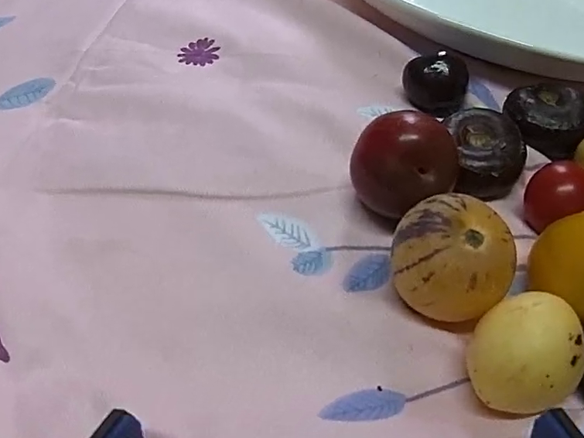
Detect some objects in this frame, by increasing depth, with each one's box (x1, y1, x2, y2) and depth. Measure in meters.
- yellow oval fruit: [391, 193, 517, 323]; 0.138 m
- red tomato: [350, 110, 459, 219]; 0.159 m

